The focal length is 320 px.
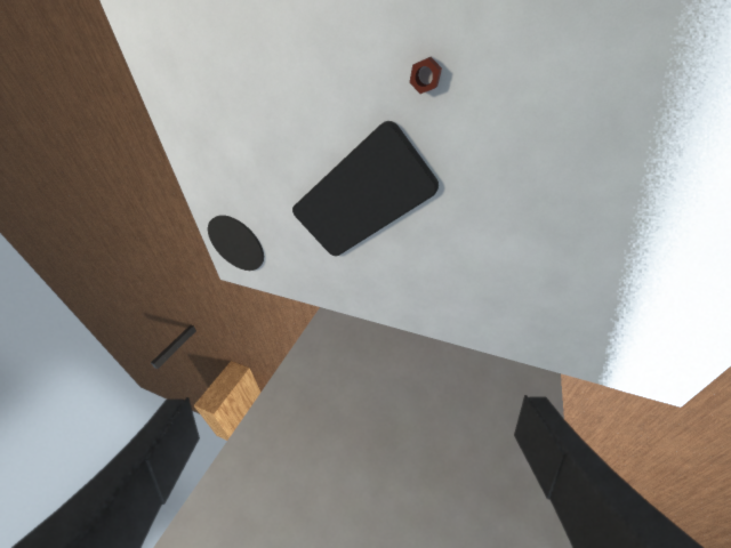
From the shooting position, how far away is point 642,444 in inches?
66.15

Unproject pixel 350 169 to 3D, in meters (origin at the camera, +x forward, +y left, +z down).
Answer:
(0.292, 0.014, -0.096)

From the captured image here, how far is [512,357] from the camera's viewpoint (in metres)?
0.37

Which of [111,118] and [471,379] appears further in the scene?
[111,118]

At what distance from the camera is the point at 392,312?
0.40 meters

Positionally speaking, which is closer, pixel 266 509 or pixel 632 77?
pixel 632 77

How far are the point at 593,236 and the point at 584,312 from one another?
83mm

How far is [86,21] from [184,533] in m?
1.96

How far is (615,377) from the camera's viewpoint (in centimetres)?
33.4

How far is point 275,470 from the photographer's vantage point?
0.59 meters

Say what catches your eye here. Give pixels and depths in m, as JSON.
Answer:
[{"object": "nut", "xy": [416, 75], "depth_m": 0.227}, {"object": "coaster", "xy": [235, 242], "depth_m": 0.428}, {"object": "phone", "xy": [367, 191], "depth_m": 0.299}]

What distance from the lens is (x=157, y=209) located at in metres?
2.02

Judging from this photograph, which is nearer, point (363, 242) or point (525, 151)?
point (525, 151)

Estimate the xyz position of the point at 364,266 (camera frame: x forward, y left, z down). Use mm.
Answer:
(371, 1, -9)

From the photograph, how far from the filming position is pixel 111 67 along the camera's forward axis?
4.829 feet

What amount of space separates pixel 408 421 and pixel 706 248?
55.5 centimetres

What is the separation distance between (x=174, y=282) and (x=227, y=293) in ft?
1.84

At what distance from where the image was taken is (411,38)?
221 millimetres
